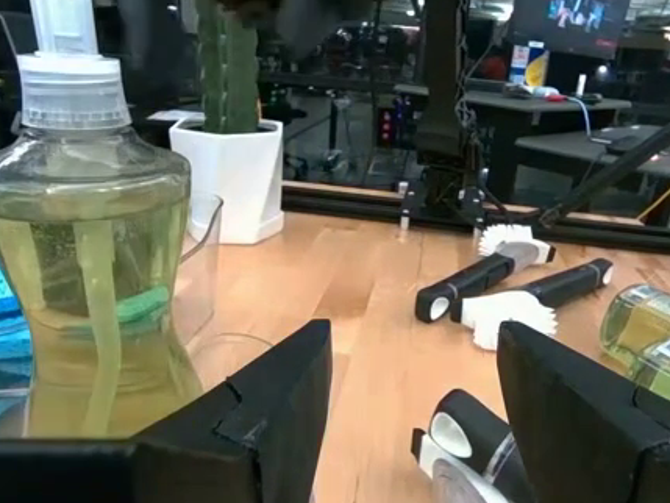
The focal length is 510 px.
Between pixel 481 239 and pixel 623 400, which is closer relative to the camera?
pixel 623 400

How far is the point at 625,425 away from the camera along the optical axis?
0.195ft

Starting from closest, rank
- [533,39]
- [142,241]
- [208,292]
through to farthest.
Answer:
[142,241]
[208,292]
[533,39]

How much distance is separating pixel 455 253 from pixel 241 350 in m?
0.349

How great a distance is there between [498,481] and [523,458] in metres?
0.168

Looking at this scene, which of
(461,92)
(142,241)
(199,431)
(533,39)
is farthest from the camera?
(533,39)

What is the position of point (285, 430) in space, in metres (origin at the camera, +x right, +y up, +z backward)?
(-0.007, -0.025, -0.071)

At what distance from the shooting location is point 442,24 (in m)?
0.591

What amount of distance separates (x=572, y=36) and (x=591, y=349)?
53.55 inches

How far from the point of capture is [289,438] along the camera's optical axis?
0.073m

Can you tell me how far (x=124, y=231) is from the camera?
158 mm

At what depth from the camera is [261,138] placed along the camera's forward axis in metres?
0.596

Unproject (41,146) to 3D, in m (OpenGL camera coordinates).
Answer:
(-0.085, 0.031, -0.153)

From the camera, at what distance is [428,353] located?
436mm

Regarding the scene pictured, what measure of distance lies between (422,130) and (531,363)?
23.91 inches

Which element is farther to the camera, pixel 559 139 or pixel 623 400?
pixel 559 139

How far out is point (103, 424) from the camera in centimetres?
18.0

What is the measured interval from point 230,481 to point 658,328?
0.448 m

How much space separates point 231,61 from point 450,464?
489mm

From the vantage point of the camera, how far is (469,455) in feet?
0.830

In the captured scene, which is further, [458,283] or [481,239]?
[481,239]

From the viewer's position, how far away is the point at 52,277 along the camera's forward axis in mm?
157

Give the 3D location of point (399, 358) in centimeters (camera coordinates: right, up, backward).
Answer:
(5.5, -9.1, -42.6)
